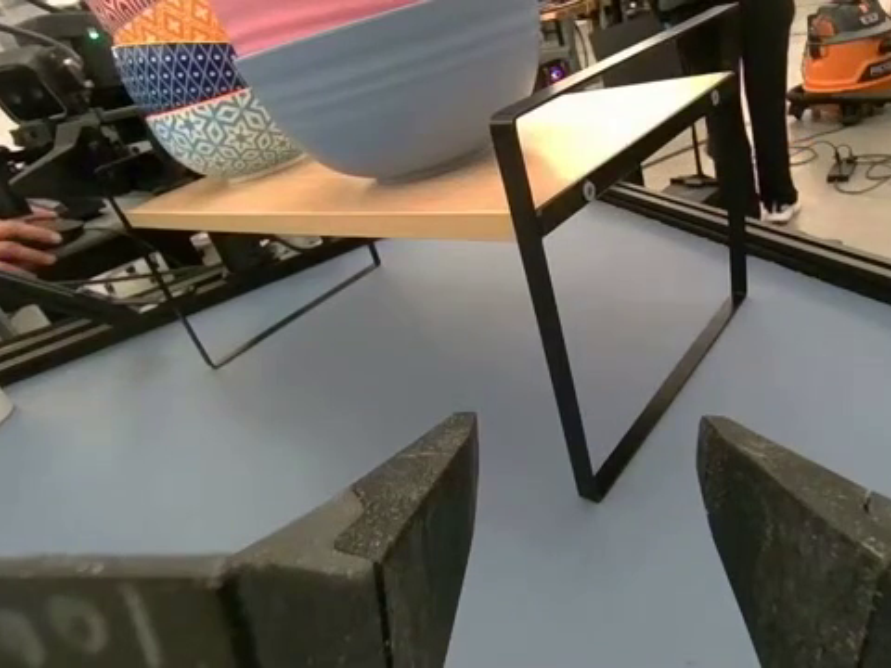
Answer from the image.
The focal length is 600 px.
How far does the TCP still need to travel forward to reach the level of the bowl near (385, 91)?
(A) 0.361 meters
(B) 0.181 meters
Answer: (B) 0.181 meters
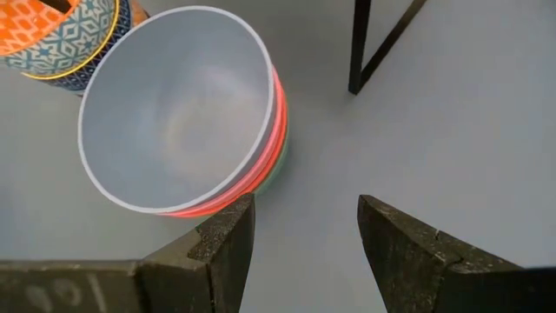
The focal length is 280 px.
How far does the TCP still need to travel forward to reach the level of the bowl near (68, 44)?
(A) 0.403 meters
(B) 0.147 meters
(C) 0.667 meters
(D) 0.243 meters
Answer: (B) 0.147 meters
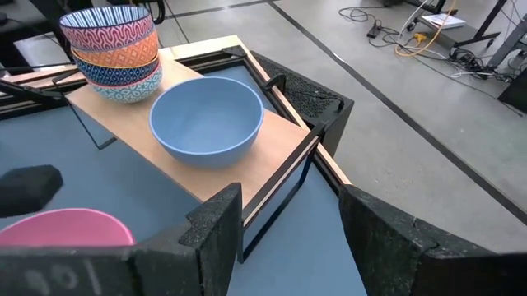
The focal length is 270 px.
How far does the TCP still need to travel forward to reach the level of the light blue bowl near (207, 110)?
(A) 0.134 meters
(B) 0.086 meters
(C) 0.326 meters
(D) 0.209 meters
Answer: (C) 0.326 meters
